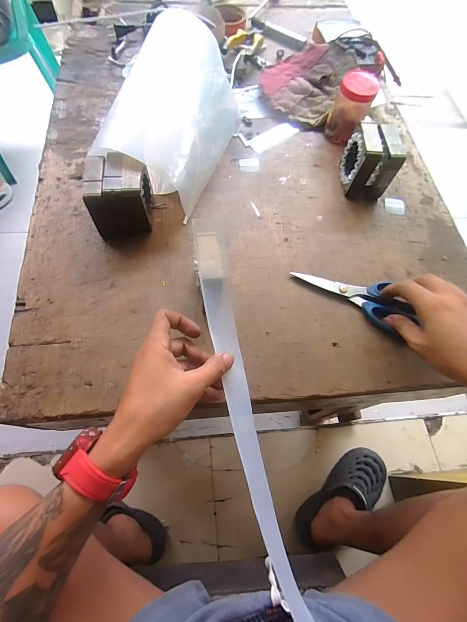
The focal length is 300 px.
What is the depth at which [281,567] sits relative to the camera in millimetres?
283

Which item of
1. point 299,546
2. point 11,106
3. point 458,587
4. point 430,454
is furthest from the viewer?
point 11,106

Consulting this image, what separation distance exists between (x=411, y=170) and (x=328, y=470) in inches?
27.23

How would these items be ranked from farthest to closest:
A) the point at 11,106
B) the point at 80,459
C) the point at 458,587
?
1. the point at 11,106
2. the point at 458,587
3. the point at 80,459

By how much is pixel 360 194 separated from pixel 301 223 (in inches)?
4.51

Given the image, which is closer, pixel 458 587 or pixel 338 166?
pixel 458 587

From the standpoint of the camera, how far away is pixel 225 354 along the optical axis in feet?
1.011

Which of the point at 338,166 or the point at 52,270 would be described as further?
the point at 338,166

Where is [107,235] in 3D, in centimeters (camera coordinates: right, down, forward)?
(-17.8, -10.4, 41.7)

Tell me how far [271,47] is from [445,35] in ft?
6.926

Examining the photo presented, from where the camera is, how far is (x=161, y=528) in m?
0.644

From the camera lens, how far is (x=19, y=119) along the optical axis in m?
1.243

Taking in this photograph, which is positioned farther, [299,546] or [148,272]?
[299,546]

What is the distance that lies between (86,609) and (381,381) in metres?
0.413

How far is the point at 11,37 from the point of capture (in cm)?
101.8

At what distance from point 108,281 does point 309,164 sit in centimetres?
38.7

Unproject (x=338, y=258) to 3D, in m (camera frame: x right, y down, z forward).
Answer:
(0.152, -0.074, 0.446)

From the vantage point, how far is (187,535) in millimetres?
667

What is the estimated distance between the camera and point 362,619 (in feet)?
1.107

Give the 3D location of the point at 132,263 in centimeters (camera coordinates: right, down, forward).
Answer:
(-14.2, -6.4, 41.1)

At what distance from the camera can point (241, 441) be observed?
30.2cm

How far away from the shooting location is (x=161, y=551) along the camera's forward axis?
62.6 centimetres

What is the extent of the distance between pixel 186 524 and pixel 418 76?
9.590ft
